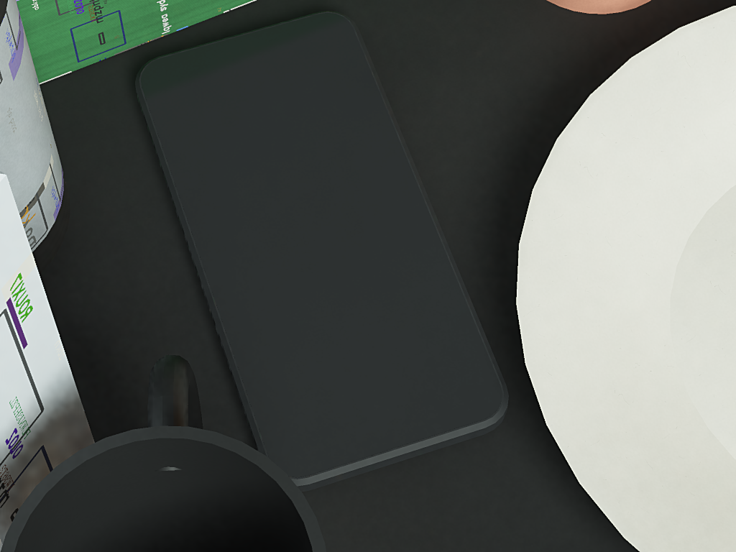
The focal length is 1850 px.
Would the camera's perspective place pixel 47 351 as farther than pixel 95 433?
No

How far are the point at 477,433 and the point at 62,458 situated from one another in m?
0.126

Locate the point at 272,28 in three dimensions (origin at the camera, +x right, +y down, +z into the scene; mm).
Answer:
(-31, -81, 602)

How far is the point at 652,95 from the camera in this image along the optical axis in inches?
22.77

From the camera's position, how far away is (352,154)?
58.0 centimetres

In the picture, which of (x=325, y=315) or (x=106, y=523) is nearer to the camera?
(x=106, y=523)

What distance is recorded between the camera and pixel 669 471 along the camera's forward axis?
0.527 meters

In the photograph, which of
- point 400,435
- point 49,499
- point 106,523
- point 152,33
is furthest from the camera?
point 152,33

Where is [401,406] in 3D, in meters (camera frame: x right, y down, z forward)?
(0.010, 0.038, 0.540)

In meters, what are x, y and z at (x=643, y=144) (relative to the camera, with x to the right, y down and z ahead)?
(0.086, -0.041, 0.575)

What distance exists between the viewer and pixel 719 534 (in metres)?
0.517

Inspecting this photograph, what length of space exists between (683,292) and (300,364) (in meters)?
0.119

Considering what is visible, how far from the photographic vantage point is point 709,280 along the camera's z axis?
0.565m

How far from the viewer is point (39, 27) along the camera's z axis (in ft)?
1.888

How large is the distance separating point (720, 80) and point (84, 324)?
213 mm

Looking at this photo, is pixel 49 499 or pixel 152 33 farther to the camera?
pixel 152 33

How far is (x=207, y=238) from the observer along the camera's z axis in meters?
0.566

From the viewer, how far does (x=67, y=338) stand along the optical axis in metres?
0.559

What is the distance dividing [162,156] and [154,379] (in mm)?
146

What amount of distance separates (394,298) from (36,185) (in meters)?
0.111

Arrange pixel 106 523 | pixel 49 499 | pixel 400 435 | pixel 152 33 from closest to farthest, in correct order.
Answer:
pixel 49 499 < pixel 106 523 < pixel 400 435 < pixel 152 33

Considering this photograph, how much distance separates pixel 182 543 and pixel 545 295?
0.438ft

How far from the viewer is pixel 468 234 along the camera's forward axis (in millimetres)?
576
